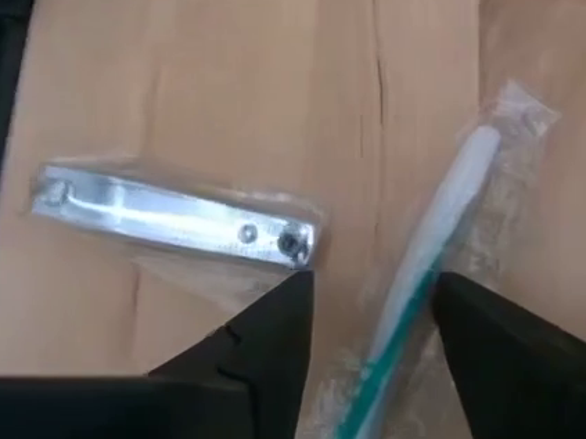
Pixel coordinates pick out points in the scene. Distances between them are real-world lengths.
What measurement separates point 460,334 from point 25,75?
0.139 meters

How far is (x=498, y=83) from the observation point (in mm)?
97

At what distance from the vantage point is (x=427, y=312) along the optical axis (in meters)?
0.097

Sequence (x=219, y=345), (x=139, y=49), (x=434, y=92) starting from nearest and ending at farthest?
(x=219, y=345)
(x=434, y=92)
(x=139, y=49)

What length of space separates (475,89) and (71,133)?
10.9 cm

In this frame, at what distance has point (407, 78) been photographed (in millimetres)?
107

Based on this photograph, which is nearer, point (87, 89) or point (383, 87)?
point (383, 87)

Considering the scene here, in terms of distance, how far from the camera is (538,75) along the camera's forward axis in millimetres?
94

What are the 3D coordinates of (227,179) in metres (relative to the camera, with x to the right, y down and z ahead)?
(-0.016, -0.010, 0.116)

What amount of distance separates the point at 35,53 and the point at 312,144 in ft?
0.293

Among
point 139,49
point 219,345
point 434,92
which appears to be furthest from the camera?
point 139,49

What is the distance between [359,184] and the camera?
10.7 centimetres

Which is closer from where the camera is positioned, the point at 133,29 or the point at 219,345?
the point at 219,345

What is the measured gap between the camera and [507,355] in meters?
0.070

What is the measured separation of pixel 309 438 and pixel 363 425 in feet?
0.043

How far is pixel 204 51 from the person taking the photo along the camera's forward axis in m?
0.123

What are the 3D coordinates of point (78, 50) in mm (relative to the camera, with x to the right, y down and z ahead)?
(-61, -48, 134)

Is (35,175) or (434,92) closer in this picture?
(434,92)

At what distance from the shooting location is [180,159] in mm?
121

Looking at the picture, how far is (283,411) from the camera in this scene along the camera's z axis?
0.077 meters

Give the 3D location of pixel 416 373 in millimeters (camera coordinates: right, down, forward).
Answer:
(27, 33, 94)

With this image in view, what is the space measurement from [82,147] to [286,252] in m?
0.066

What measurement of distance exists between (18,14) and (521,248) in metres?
0.153
